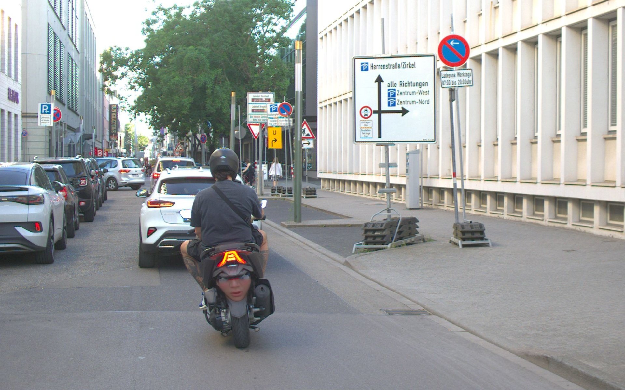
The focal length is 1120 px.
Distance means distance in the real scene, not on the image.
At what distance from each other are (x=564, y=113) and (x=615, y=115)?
2.58 metres

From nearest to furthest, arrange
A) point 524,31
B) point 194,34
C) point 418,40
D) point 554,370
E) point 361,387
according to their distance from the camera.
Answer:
point 361,387, point 554,370, point 524,31, point 418,40, point 194,34

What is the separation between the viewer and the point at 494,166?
26.4 metres

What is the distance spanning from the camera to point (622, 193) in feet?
62.4

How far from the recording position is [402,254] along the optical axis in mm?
18253

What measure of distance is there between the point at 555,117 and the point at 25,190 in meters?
11.0

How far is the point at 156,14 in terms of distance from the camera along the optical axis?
235 ft

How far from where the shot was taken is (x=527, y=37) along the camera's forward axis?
2394cm

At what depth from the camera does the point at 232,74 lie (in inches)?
2583

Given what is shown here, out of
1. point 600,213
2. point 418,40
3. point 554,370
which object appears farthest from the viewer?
point 418,40

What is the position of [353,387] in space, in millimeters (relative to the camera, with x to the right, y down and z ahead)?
(307, 1396, 7952)

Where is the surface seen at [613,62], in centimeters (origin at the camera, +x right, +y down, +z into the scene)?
(541, -228, 1992)

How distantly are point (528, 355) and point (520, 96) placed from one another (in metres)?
16.3

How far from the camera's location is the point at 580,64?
21225 millimetres

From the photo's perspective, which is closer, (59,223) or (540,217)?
(59,223)

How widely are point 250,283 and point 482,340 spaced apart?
2.71 m

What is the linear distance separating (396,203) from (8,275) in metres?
20.0

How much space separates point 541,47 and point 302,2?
155ft

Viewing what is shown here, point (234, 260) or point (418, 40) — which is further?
point (418, 40)

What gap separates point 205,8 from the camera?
66442mm

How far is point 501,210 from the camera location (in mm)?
26395

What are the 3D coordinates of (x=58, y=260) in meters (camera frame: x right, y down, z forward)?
(-3.88, 1.06, 17.17)

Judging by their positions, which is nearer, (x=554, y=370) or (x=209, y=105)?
(x=554, y=370)
